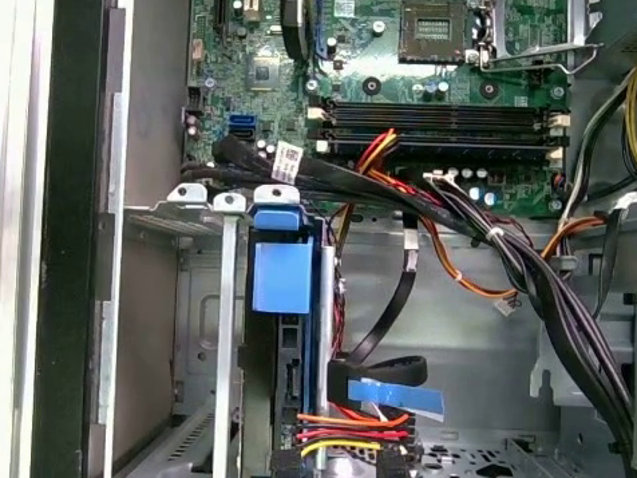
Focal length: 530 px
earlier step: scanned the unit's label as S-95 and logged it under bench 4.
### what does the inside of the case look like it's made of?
it looks like bare grey sheet metal.

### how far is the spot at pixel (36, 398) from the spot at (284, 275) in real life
Approximately 0.098m.

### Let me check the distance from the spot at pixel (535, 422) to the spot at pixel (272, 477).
Roughly 0.270m in a straight line.

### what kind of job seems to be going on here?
working inside an opened computer

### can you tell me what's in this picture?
it's a view into an open metal computer case with a green circuit board at the top, bundles of black and colored cables, and some bright blue plastic parts near the middle.

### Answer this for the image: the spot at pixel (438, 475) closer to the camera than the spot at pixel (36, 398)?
no

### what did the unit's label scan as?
S-95

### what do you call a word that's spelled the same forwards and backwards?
it's called a palindrome.

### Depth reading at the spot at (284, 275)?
It's roughly 0.200m from the lens.

